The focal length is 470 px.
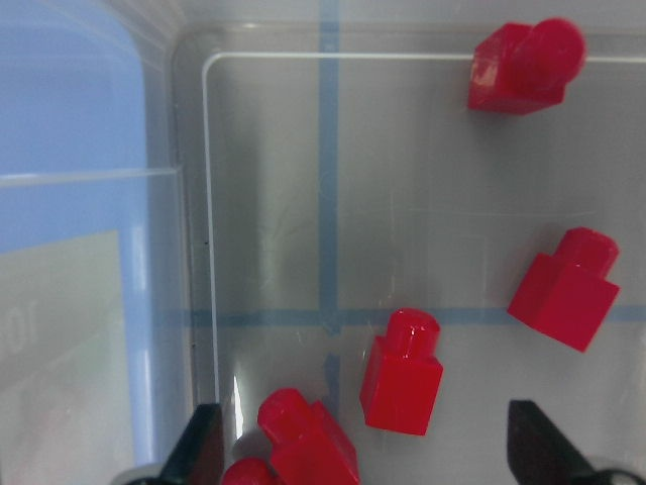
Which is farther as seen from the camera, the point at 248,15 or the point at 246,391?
the point at 246,391

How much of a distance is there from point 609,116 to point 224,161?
0.657 ft

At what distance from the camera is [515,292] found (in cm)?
25.7

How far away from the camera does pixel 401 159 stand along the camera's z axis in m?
0.243

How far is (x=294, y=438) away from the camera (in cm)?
23.1

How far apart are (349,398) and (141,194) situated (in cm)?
15.5

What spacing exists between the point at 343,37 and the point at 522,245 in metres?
0.143

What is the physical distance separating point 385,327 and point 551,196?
113mm

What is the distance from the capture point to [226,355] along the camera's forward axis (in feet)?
0.842

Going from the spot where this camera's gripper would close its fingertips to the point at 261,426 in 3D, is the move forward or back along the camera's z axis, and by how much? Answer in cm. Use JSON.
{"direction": "forward", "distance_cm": 7.6}

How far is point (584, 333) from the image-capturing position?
0.224m

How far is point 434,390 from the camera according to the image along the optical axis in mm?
225

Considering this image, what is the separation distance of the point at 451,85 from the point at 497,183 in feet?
0.183

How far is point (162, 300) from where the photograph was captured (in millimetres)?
231

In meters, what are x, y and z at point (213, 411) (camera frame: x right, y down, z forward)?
(-0.033, 0.050, 0.139)

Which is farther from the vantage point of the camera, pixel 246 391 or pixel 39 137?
pixel 246 391

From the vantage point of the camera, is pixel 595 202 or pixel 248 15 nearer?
pixel 248 15

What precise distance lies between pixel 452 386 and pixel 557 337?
6.6 cm

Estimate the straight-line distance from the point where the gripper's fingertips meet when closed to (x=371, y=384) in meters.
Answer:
0.079

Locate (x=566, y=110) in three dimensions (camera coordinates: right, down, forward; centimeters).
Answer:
(12.4, -6.9, 24.1)

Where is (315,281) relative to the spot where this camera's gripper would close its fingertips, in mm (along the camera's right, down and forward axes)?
(-18, -38, 92)

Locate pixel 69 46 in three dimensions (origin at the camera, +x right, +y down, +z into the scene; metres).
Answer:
(-0.111, -0.085, 0.201)

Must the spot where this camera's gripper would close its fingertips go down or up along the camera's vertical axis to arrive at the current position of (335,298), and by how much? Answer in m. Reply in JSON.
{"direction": "up", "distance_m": 0.028}

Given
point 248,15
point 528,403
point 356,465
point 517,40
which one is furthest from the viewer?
point 356,465

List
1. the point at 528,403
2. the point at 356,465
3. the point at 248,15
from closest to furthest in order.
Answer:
the point at 528,403, the point at 248,15, the point at 356,465

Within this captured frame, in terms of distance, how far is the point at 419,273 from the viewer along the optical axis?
253mm

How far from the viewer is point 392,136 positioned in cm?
24.1
